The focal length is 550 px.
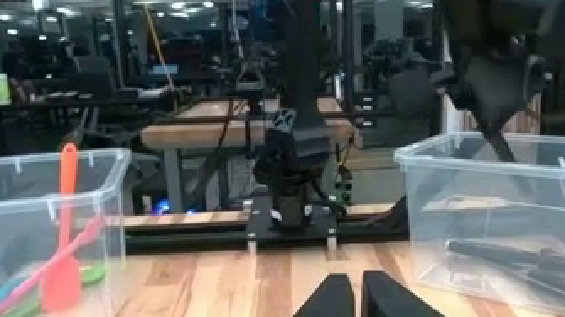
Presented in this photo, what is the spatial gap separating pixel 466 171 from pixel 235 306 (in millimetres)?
278

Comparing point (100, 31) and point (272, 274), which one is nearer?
point (272, 274)

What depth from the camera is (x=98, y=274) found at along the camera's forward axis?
50.6cm

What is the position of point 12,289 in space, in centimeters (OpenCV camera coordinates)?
(-24.0, 11.7, 48.8)

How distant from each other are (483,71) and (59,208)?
1.375 feet

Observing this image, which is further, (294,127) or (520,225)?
(294,127)

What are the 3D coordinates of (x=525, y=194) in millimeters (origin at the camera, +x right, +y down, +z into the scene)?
(228, 34, 499)

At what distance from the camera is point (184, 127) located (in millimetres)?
2030

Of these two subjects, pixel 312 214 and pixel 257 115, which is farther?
pixel 257 115

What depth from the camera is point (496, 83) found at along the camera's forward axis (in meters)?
0.55

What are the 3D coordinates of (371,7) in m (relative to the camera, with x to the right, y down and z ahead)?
(0.721, -1.206, 4.459)

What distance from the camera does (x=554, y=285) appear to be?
0.50m

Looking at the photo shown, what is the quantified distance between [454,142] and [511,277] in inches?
8.38

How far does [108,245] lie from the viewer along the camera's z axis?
0.51 metres

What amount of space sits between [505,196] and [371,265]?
20.5cm

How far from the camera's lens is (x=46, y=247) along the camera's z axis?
1.578 feet

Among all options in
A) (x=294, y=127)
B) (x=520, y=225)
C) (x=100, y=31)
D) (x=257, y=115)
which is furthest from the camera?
(x=100, y=31)

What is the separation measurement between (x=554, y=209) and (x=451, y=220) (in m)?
0.10

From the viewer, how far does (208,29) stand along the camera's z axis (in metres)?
4.28

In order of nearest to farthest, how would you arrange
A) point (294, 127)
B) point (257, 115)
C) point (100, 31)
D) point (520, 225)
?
point (520, 225), point (294, 127), point (257, 115), point (100, 31)

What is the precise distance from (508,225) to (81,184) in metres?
0.50

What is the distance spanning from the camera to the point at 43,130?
155.51 inches

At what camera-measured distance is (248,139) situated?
197.7 cm
